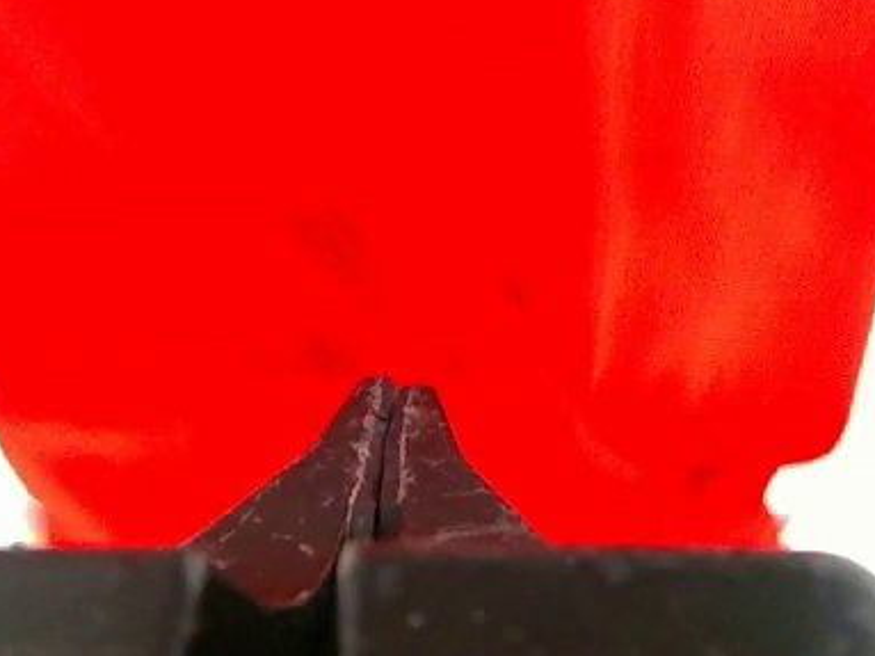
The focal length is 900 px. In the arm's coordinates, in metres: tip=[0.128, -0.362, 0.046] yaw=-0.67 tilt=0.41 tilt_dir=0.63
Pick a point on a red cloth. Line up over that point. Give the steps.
Red cloth: at (403, 90)
Going straight down, the gripper lands at: (385, 310)
Offset right in the image ~ 0.004 m
Offset up in the image ~ 0.044 m
Image right, in the arm's axes = (cos(yaw), sin(yaw)) = (cos(-0.67), sin(-0.67)) = (0.784, -0.621)
Image up, in the arm's axes = (-sin(yaw), cos(yaw)) = (0.621, 0.784)
Move = offset right * image right + offset up * image up = 0.004 * (0.784, -0.621) + 0.044 * (0.621, 0.784) = (0.030, 0.032) m
Goal = tip + move = (0.128, -0.362) + (0.030, 0.032) = (0.158, -0.330) m
Length of the move = sqrt(0.030**2 + 0.032**2) = 0.044 m
Lined up before the move (within 0.02 m)? 0.044 >= 0.02, so no
